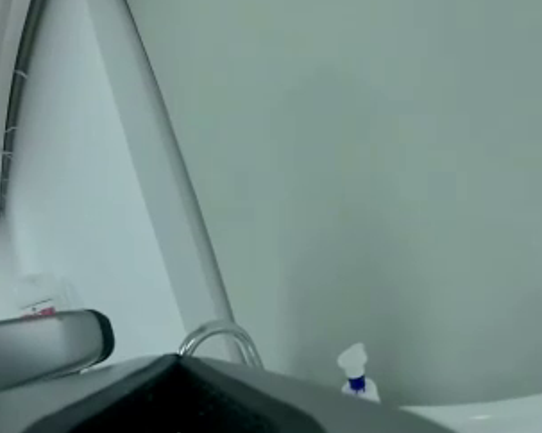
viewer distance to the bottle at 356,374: 31.9 cm
